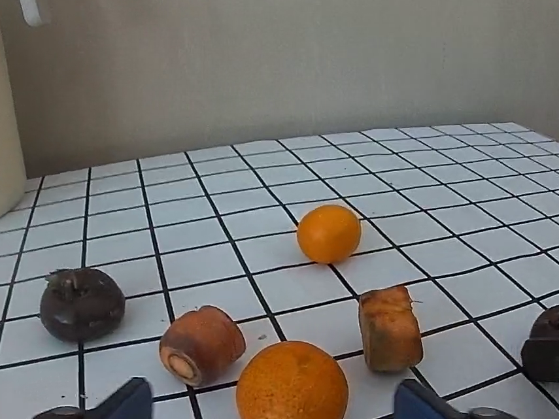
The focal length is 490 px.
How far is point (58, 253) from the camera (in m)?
0.301
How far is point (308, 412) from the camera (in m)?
0.157
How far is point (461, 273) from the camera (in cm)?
26.9
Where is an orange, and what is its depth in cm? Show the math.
Pixel: (290, 388)
Edge pixels: (236, 395), (348, 395)
Span in the image = 348 - 236 = 112 px
Real span ≈ 3.9 cm
Distance from the camera = focal length * real span / span in the image = 490 * 3.9 / 112 = 17.1 cm
